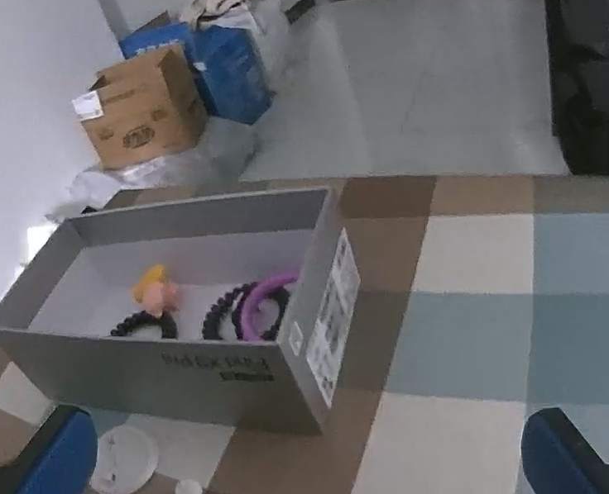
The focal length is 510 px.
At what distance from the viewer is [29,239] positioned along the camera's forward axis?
107.6 cm

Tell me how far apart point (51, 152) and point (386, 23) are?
1.417 metres

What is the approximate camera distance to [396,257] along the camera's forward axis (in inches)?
11.12

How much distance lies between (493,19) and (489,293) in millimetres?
1829

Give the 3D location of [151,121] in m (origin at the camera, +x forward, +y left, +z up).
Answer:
(1.142, 0.359, 0.298)

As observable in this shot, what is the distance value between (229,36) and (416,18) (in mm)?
927

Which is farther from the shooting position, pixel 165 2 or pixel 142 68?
pixel 165 2

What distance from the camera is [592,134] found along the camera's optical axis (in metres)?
0.420

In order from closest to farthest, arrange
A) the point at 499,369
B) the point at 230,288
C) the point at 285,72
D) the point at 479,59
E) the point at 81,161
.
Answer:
the point at 499,369, the point at 230,288, the point at 81,161, the point at 479,59, the point at 285,72

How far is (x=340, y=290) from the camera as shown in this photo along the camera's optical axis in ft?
0.792

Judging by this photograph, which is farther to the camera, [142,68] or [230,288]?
[142,68]

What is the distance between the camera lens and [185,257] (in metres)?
0.296

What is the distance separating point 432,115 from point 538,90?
30.8 centimetres

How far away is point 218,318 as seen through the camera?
0.279 meters

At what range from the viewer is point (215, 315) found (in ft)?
0.914

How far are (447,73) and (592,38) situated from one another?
3.756ft

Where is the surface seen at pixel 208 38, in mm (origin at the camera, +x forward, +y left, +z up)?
(1339, 269, 589)

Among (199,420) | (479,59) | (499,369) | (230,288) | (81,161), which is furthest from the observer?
(479,59)

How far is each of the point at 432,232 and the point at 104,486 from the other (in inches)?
8.81

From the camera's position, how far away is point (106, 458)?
22.6 centimetres

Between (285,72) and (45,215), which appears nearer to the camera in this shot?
(45,215)

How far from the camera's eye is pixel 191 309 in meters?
0.294

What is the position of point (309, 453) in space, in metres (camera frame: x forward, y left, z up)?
(0.205, -0.002, -0.088)
